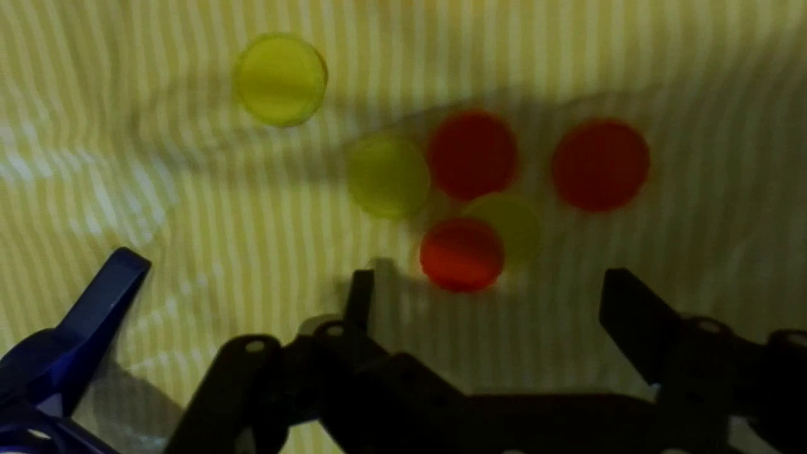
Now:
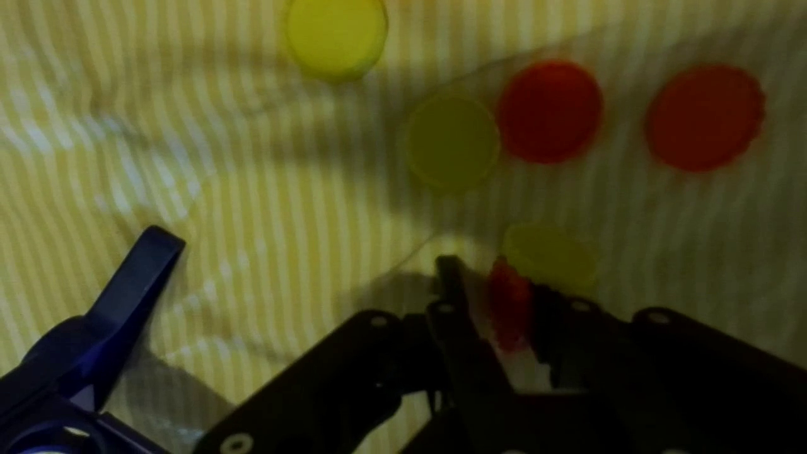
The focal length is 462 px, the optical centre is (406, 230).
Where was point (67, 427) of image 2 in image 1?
[30, 430]
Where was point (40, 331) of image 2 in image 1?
[15, 341]
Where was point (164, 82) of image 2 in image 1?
[133, 122]
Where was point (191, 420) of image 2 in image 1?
[151, 428]
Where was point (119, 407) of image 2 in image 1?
[86, 414]
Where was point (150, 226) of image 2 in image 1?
[119, 247]
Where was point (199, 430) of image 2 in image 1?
[158, 438]
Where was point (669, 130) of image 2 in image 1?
[571, 174]
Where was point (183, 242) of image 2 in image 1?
[149, 263]
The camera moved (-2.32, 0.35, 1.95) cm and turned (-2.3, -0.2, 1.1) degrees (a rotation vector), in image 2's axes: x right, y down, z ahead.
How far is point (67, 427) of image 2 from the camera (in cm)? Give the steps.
Match in image 1: (30, 430)
Lens distortion: small
Without the rotation = (30, 430) rotated by (2.3, 0.2, -1.1) degrees = (43, 415)
Disparity in x = 43 - 67 = -24 px
Pixels from centre = 43 - 406 = -363 px
Depth = (focal length × move right - pixels from centre × move ahead) / disparity = (462 × (-2.32) - (-363) × 1.95) / (-24) = (-1071.84 - (-707.85)) / (-24) = -363.99 / (-24) = 15.2 cm
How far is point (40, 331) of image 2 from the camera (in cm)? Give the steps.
Match in image 1: (15, 341)
Lens distortion: small
Without the rotation = (15, 341) rotated by (2.3, 0.2, -1.1) degrees = (23, 329)
Disparity in x = 23 - 40 = -17 px
Pixels from centre = 23 - 406 = -383 px
Depth = (focal length × move right - pixels from centre × move ahead) / disparity = (462 × (-2.32) - (-383) × 1.95) / (-17) = (-1071.84 - (-746.85)) / (-17) = -324.99 / (-17) = 19.1 cm
